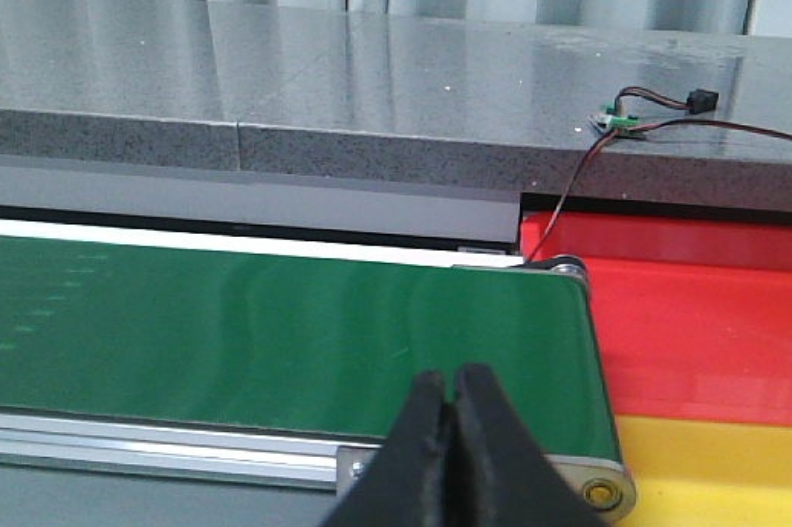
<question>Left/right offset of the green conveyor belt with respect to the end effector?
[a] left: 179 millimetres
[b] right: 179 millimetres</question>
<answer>[a] left: 179 millimetres</answer>
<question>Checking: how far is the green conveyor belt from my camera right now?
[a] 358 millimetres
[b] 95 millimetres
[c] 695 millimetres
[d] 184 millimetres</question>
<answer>[a] 358 millimetres</answer>
